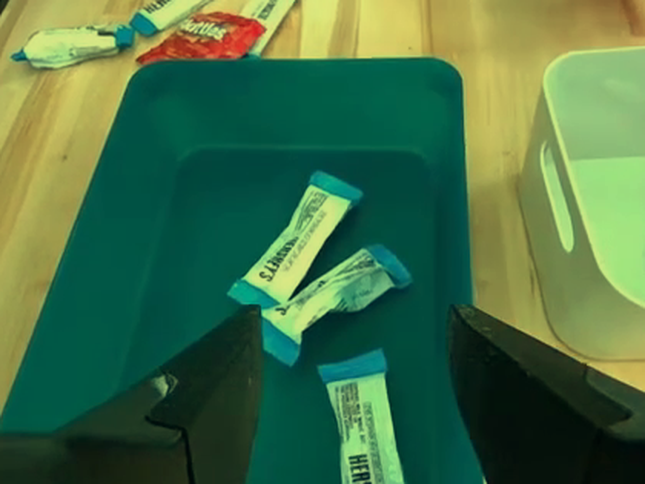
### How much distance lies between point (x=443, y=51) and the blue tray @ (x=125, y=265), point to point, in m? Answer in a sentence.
From point (x=443, y=51) to the blue tray @ (x=125, y=265) it is 0.27 m.

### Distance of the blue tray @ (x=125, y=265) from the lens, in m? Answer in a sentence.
The camera is separated from the blue tray @ (x=125, y=265) by 0.27 m.

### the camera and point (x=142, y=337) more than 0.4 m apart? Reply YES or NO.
NO

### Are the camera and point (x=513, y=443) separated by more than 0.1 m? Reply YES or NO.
NO

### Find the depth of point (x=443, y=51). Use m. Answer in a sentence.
Point (x=443, y=51) appears at a camera distance of 0.37 m.

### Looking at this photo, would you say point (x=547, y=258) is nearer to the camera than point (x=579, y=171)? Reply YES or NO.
YES

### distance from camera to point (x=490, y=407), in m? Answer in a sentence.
From where the picture was taken, point (x=490, y=407) is about 0.09 m away.

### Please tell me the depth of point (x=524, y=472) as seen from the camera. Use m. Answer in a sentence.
The z-distance from the camera to point (x=524, y=472) is 0.08 m.

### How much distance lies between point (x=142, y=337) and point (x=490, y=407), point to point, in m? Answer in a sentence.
Taking depth into account, point (x=142, y=337) and point (x=490, y=407) are 0.23 m apart.

